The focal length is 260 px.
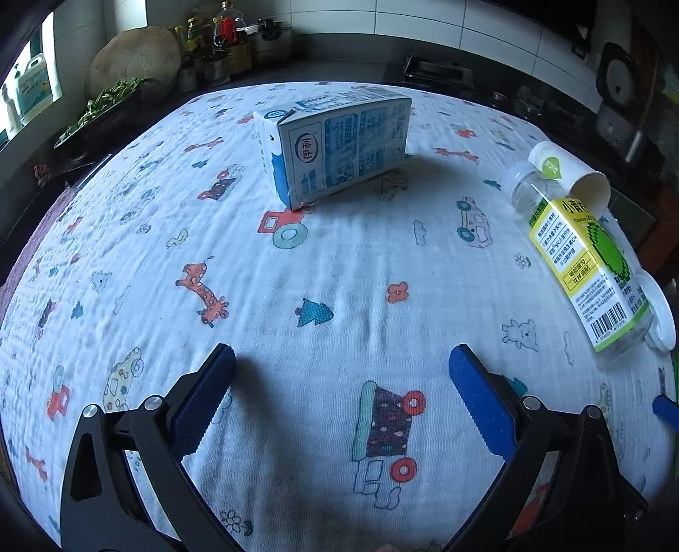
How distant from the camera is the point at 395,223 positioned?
16.5cm

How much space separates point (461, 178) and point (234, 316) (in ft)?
0.684

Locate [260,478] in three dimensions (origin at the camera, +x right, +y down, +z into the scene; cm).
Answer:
(-3.3, 8.4, 7.9)

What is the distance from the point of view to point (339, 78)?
49.7 cm

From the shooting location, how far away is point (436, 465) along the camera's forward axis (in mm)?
83

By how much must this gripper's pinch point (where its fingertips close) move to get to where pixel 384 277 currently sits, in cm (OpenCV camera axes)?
(2.3, -3.3, 0.9)

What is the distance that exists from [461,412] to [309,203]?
0.155 metres

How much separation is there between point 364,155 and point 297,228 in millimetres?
72

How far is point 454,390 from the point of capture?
4.07 inches

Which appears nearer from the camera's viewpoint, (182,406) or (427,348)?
(182,406)

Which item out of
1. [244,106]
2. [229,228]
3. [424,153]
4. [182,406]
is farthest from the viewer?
[244,106]

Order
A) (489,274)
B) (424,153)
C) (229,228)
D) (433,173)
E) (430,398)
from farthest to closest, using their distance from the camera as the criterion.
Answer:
1. (424,153)
2. (433,173)
3. (229,228)
4. (489,274)
5. (430,398)

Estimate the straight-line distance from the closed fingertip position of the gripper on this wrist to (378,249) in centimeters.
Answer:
5.8

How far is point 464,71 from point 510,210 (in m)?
0.660

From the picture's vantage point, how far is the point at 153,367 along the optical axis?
4.09 inches

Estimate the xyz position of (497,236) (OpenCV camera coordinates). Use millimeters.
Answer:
(111, -27, 163)

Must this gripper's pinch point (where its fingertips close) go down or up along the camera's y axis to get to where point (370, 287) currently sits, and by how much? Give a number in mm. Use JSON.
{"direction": "up", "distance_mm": 28}

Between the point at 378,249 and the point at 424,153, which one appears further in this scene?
the point at 424,153

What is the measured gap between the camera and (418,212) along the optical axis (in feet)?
0.569

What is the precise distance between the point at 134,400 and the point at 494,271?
219 millimetres

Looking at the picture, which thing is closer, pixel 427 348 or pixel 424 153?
pixel 427 348

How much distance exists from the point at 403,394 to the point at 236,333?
0.083 metres

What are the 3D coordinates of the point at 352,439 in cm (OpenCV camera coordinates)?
(0.4, 6.7, 9.2)

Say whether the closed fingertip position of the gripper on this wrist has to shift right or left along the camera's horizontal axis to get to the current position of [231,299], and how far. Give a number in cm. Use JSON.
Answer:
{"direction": "left", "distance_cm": 5.8}

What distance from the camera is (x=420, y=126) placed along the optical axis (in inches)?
10.81

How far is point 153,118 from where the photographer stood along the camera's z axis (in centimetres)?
43.8

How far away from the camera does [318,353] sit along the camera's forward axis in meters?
0.115
